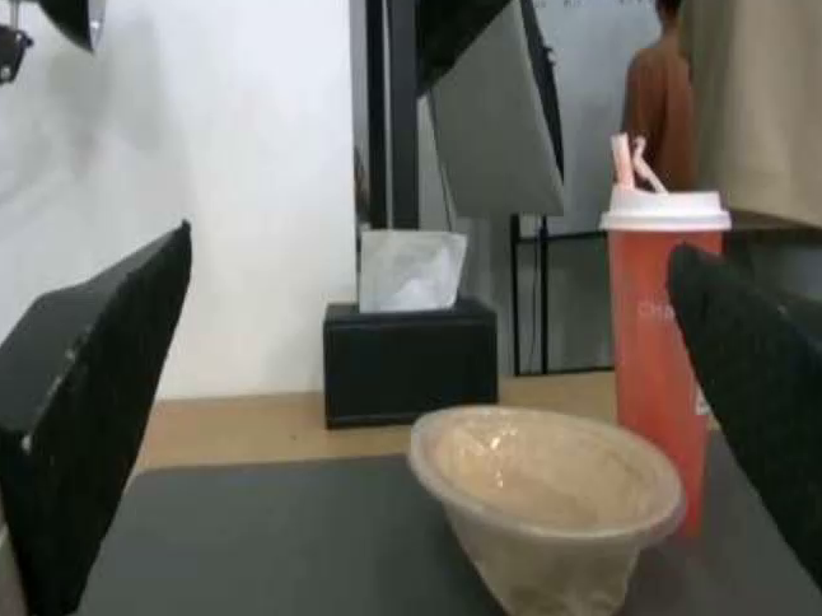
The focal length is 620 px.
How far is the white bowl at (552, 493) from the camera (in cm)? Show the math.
Actual size ≈ 13.3 cm
Opposite edges: (465, 549), (639, 438)
Size in pixels = √((639 − 465)² + (549 − 438)²) = 206 px
Distance = focal length × actual size ÷ size in pixels = 620 × 13.3 ÷ 206 = 40.0 cm
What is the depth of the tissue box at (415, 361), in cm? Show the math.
Actual size ≈ 19.3 cm
Opposite edges: (324, 366), (497, 358)
Size in pixels = √((497 − 324)² + (366 − 358)²) = 173 px
Distance = focal length × actual size ÷ size in pixels = 620 × 19.3 ÷ 173 = 69.2 cm
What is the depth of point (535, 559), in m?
0.318
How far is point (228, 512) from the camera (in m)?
0.516
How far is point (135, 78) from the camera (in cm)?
81.8
